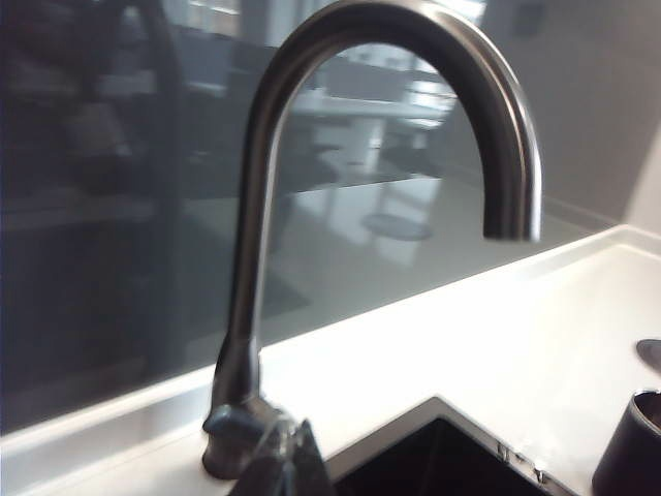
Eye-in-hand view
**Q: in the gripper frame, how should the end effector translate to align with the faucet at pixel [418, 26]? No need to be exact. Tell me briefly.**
Approximately 43 millimeters right and 64 millimeters up.

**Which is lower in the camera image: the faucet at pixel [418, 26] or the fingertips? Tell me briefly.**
In the camera image, the fingertips appear lower than the faucet at pixel [418, 26].

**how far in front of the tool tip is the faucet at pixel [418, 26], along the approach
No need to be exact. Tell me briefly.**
That'd be 169 millimeters.

